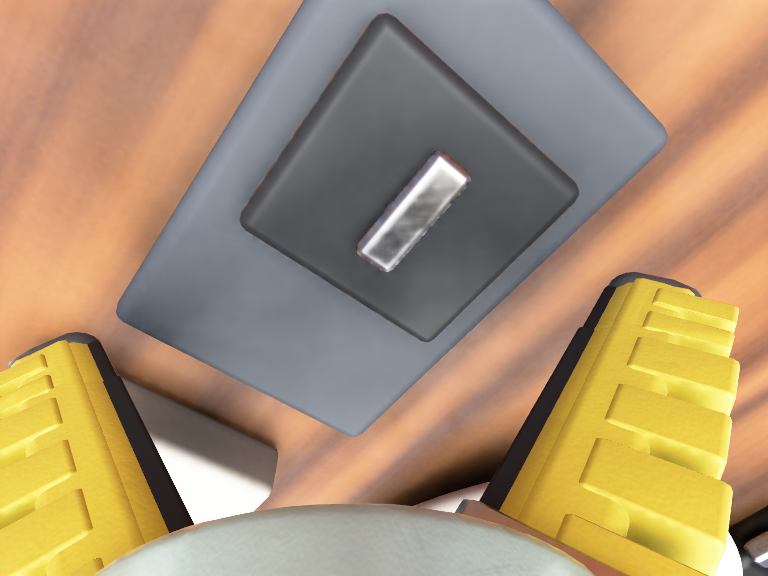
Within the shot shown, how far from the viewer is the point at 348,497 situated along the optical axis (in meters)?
0.206

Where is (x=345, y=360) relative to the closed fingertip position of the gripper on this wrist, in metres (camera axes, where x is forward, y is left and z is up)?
(0.018, 0.004, -0.004)

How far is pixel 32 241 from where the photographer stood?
141 mm

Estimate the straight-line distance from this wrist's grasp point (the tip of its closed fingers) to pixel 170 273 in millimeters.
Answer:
50

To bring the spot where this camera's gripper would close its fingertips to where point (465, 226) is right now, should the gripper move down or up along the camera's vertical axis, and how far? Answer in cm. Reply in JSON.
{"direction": "up", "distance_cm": 3.0}

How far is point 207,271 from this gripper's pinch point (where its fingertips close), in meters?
0.042

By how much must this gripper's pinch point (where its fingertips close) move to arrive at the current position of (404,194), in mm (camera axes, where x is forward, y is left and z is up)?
(-19, -11, 35)

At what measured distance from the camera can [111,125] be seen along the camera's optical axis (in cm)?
12.5

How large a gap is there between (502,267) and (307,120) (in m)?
0.053

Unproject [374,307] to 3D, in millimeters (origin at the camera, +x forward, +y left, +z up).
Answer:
(116, 2, -5)

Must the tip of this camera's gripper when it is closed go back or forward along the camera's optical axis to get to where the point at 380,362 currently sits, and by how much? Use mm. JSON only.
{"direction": "forward", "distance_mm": 19}

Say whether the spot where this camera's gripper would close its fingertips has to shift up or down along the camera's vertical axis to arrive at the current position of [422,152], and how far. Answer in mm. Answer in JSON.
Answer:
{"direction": "up", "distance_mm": 43}

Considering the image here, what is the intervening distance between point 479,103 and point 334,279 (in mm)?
48

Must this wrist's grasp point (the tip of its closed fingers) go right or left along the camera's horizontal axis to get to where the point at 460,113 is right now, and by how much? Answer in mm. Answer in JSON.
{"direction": "right", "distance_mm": 21}

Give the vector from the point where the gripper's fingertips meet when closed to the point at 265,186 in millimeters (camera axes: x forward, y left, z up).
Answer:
(-17, 18, 37)

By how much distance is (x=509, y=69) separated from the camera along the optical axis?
9.8cm

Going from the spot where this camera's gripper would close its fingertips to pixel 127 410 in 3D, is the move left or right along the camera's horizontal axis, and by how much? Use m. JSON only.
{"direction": "left", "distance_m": 0.039}

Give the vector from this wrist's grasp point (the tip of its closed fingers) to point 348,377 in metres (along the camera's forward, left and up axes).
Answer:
(0.021, 0.004, -0.009)

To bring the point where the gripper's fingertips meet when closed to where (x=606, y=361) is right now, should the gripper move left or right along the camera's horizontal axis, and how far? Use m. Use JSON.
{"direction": "right", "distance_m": 0.044}

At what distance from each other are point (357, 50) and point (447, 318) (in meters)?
0.062
